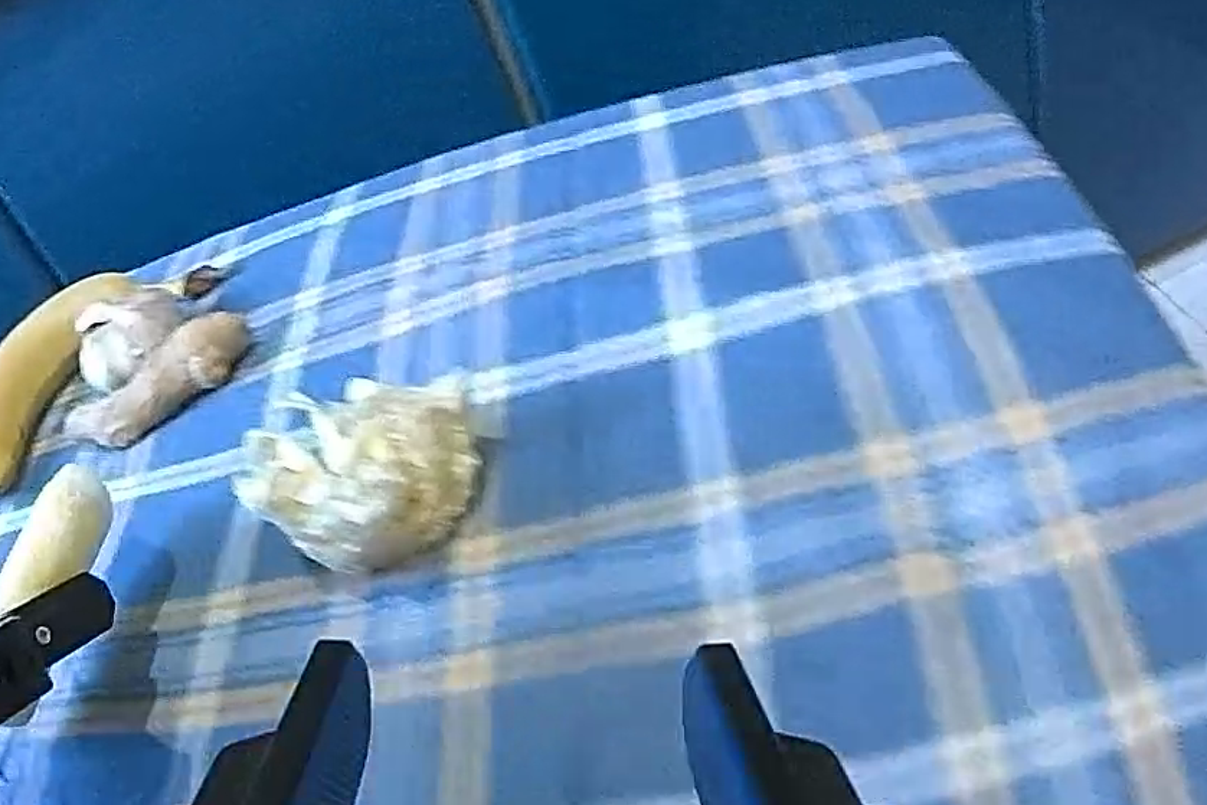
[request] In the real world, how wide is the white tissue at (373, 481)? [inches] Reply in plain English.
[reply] A grasp on the white tissue at (373, 481) requires a jaw opening of about 1.8 inches.
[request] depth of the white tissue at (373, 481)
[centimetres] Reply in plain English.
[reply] Relative to the camera, the white tissue at (373, 481) sits at a depth of 22.3 centimetres.
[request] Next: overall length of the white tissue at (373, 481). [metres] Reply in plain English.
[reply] Along its longest axis, the white tissue at (373, 481) measures 0.067 metres.
